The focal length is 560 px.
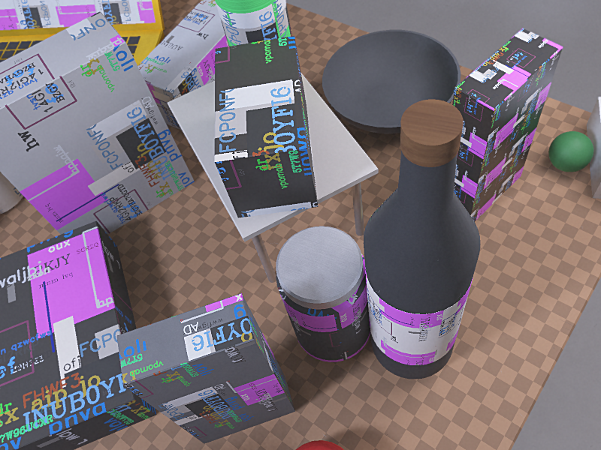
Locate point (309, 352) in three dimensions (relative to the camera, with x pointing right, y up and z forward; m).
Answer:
(0.009, -0.117, 0.520)

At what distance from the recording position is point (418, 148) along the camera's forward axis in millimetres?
275

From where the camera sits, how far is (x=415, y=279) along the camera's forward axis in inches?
13.78

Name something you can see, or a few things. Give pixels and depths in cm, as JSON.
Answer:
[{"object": "jar", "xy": [324, 292], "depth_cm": 42.0}, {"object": "box", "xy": [263, 128], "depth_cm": 42.4}]

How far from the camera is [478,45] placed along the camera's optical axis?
170.5 cm

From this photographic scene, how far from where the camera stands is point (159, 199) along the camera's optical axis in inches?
25.62

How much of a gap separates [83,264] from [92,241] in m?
0.027

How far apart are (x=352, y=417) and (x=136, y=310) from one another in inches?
9.72

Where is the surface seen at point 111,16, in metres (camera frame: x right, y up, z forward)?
(-0.271, 0.298, 0.809)

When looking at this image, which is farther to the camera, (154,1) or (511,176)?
(154,1)

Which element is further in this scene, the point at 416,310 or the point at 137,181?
the point at 137,181

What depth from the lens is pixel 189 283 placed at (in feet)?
1.950

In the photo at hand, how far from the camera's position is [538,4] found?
5.791ft

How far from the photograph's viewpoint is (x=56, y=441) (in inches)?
19.21

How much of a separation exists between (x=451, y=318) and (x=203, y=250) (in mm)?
300

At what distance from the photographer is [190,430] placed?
46.3cm

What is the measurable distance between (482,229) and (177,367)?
0.359m

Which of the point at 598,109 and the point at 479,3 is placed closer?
the point at 598,109
